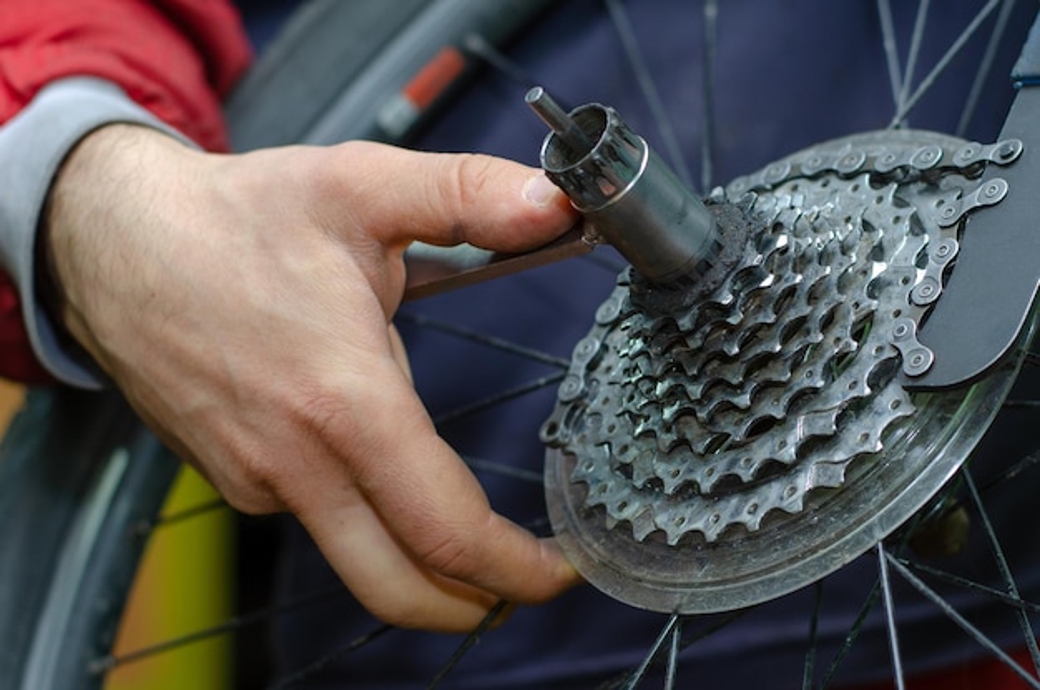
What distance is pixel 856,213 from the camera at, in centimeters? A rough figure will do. 51 cm.
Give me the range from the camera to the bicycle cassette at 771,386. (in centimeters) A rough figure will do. 49 cm.
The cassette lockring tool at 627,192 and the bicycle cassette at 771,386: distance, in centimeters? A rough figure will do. Estimated: 6 cm.
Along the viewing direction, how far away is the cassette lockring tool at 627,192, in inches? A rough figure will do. The cassette lockring tool at 627,192 sits about 18 in away.
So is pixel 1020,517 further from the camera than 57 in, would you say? no
